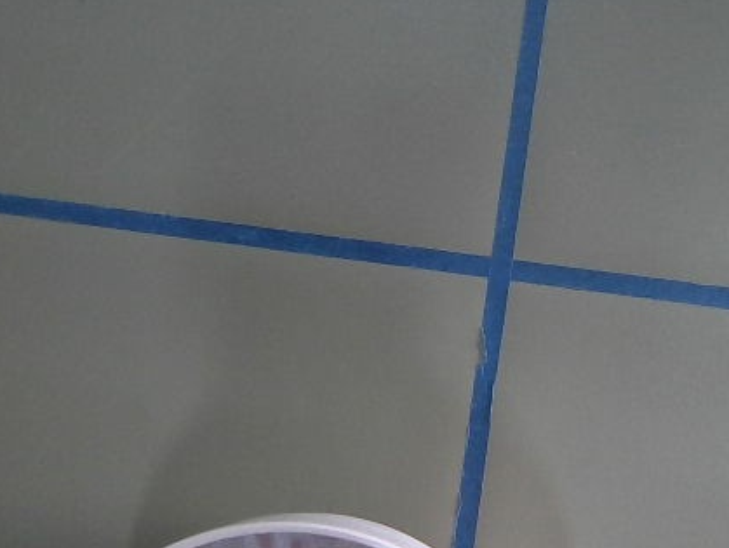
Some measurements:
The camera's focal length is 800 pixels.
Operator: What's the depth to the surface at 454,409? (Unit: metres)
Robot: Around 0.375 m.
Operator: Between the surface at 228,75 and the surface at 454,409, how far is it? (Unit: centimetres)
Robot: Around 19.3 cm.
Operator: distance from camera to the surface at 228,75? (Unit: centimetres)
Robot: It's roughly 39.2 cm from the lens.
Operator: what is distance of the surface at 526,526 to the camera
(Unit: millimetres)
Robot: That's 371 mm.
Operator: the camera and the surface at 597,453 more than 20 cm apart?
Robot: Yes
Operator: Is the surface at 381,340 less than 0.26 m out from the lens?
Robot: No
